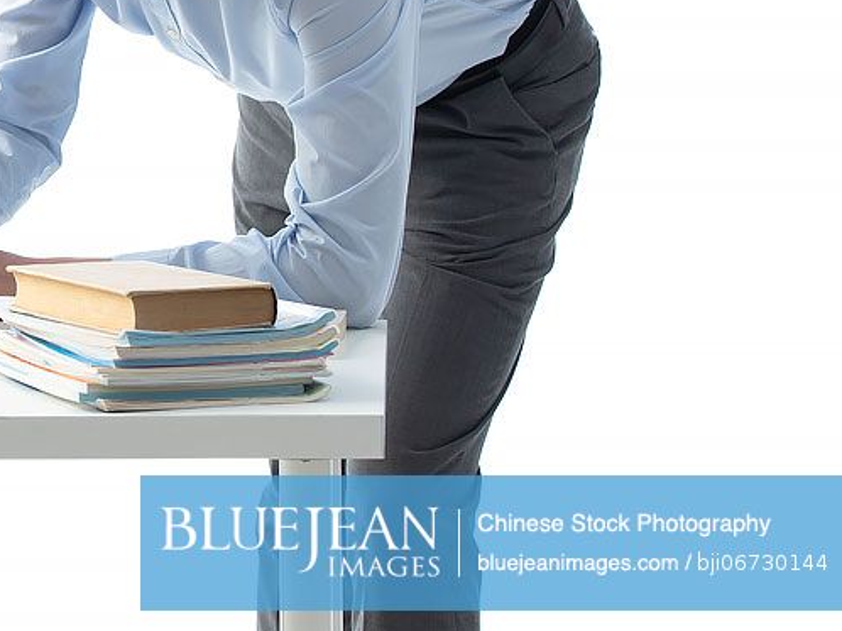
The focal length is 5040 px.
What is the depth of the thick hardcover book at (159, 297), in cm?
401.6
